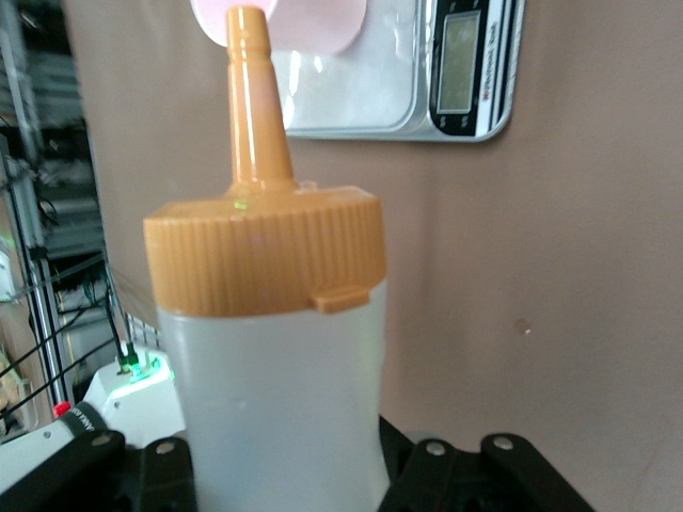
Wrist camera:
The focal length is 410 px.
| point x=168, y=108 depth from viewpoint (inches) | 19 |
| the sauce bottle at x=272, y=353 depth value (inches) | 3 |
